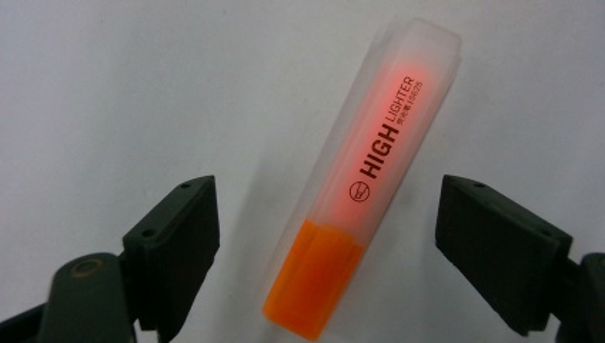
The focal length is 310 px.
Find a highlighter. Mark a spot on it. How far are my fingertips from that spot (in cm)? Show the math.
Where the fingertips would meet: pixel (330, 189), depth: about 11.2 cm
Highlighter: pixel (405, 75), depth: about 10.5 cm
Ahead = object depth - fingertip depth = 10.5 - 11.2 = -0.7 cm
Right of the fingertips: about 2.5 cm
Down from the fingertips: about -3.9 cm
Total distance = sqrt(ahead^2 + right^2 + down^2) = sqrt((-0.7)^2 + 2.5^2 + (-3.9)^2) = 4.7 cm
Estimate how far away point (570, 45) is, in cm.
11.4
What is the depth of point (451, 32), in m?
0.116
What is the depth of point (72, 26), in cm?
12.8
